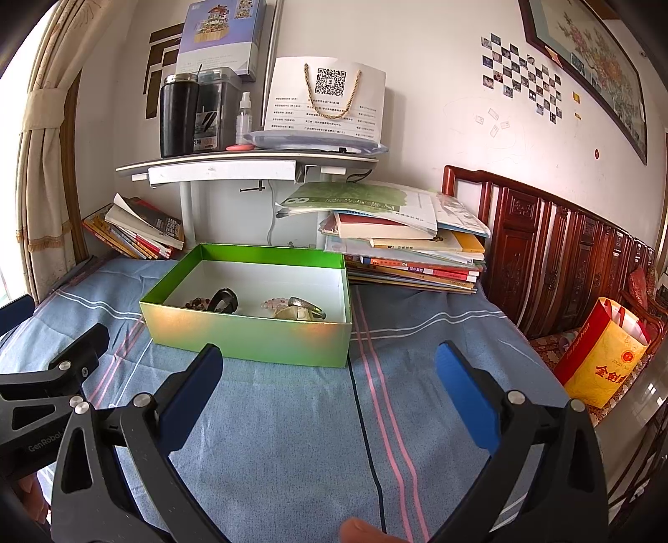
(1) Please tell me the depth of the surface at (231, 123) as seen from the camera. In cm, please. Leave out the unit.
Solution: 42.6
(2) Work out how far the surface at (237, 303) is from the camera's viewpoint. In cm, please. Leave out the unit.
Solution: 38.7
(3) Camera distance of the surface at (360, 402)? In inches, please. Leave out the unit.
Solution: 10.2
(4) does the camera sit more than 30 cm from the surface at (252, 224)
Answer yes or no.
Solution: Yes
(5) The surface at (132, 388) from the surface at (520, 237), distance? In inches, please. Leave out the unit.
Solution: 40.5
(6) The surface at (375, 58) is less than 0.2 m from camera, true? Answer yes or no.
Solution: No
